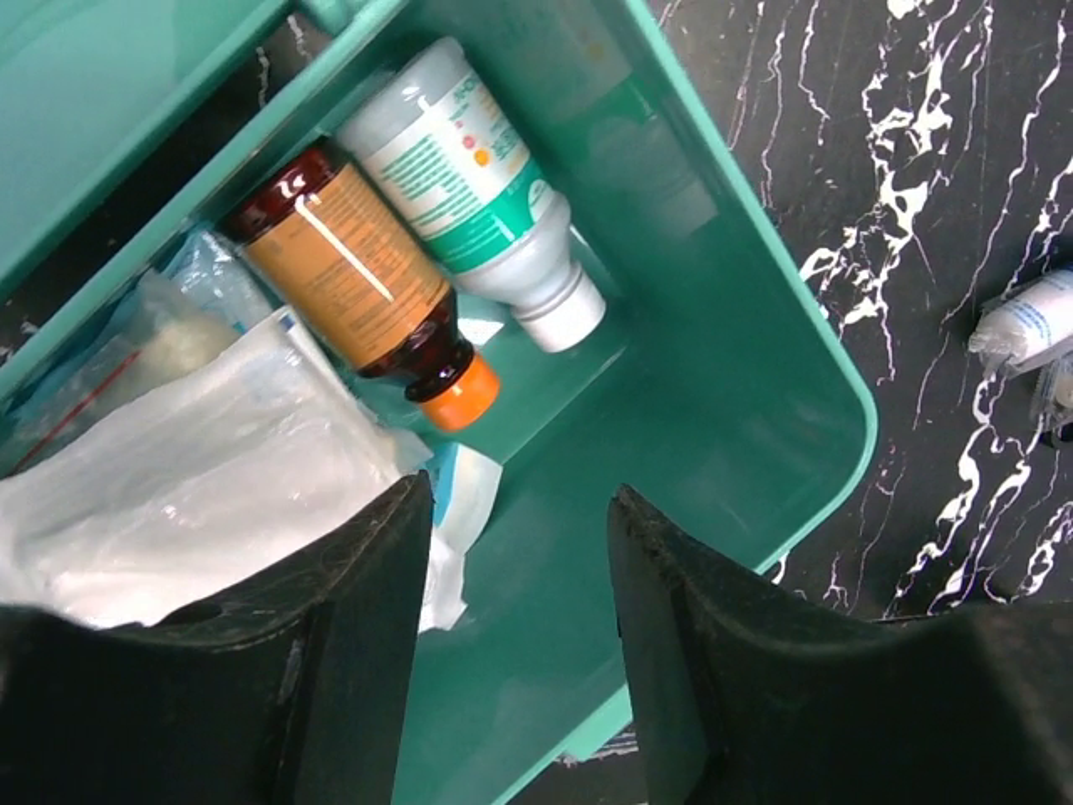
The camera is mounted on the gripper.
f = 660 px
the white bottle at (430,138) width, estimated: 0.04 m
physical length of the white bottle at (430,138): 0.10 m
